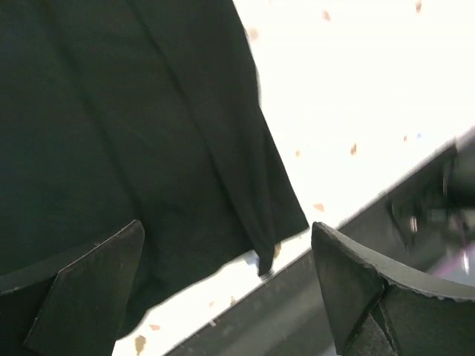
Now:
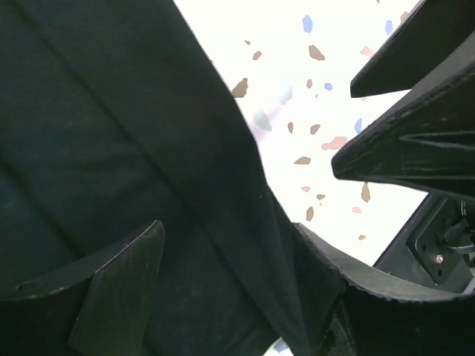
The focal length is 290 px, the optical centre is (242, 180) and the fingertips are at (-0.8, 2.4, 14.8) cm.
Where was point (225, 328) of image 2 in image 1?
[204, 227]
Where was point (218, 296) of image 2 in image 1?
[204, 196]
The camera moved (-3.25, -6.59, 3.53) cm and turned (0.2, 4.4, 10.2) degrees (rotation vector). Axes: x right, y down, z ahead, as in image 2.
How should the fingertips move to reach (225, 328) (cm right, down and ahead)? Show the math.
Same point in image 1: (204, 227)
Lens distortion: small
Without the rotation = (204, 227) rotated by (-0.2, -4.4, -10.2) degrees = (190, 237)
Disparity in y = 237 - 328 = -91 px
Pixels from centre = 237 - 180 = 57 px
Depth = (focal length * move down - pixels from centre * move ahead) / disparity = (290 * (-6.59) - 57 * 3.53) / (-91) = (-1911.1 - 201.21) / (-91) = -2112.31 / (-91) = 23.2 cm
Right of the camera: about -1.4 cm
Down from the camera: about 12.0 cm
From the fingertips = (right, down, depth) - fingertips = (-1.4, 12.0, 23.2) - (-0.8, 2.4, 14.8) = (-0.6, 9.6, 8.4) cm
Would the fingertips close on that exact spot? no
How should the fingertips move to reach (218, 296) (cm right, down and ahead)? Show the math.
Same point in image 1: (204, 196)
Lens distortion: small
Without the rotation = (204, 196) rotated by (-0.2, -4.4, -10.2) degrees = (185, 206)
Disparity in y = 206 - 296 = -90 px
Pixels from centre = 206 - 180 = 26 px
Depth = (focal length * move down - pixels from centre * move ahead) / disparity = (290 * (-6.59) - 26 * 3.53) / (-90) = (-1911.1 - 91.78) / (-90) = -2002.88 / (-90) = 22.3 cm
Right of the camera = (x - centre x) * depth / focal length = (218 - 242) * 22.3 / 290 = -1.8 cm
Down from the camera = (y - centre y) * depth / focal length = (296 - 180) * 22.3 / 290 = 8.9 cm
From the fingertips = (right, down, depth) - fingertips = (-1.8, 8.9, 22.3) - (-0.8, 2.4, 14.8) = (-1.0, 6.5, 7.5) cm
Would the fingertips close on that exact spot? no
